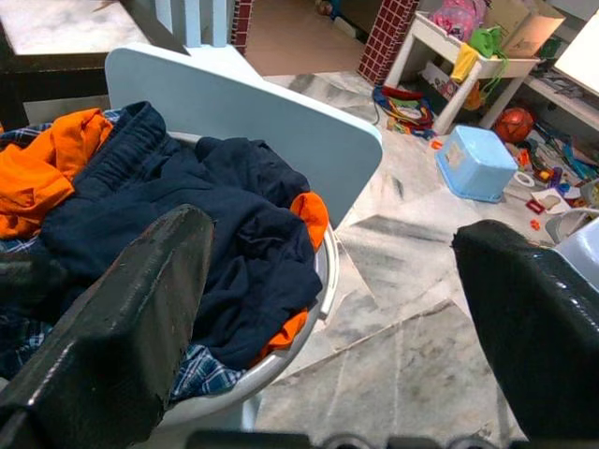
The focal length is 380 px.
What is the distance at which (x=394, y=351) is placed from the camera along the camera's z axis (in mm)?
1015

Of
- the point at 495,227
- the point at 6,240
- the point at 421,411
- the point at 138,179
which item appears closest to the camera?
the point at 495,227

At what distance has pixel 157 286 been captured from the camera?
0.066 meters

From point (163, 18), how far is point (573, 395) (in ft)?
4.536

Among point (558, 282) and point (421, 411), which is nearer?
point (558, 282)

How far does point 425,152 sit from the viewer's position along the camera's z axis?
171.9cm

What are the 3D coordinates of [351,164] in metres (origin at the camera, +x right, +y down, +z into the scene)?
(0.070, -0.079, 0.510)

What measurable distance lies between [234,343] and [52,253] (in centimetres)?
16.2

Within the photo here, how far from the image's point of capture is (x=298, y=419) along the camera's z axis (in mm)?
848

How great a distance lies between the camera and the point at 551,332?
65mm

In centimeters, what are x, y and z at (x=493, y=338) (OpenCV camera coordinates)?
(4.3, 2.6, 8.2)

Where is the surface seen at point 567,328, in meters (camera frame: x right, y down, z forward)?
(0.044, 0.017, 0.061)

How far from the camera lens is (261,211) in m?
0.384

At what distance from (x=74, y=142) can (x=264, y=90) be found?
0.230 meters

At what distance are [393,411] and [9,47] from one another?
1.165 m

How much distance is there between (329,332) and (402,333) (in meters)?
0.216

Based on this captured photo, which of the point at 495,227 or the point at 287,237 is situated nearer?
the point at 495,227

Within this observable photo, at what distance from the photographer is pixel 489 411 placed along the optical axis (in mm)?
968

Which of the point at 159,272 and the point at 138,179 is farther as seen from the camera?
the point at 138,179

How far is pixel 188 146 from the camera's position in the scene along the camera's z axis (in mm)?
467

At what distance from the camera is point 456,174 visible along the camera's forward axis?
156.5 cm

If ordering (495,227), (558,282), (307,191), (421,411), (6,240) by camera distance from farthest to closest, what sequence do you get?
(421,411) → (307,191) → (6,240) → (495,227) → (558,282)

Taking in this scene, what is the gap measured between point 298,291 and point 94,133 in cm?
24.8
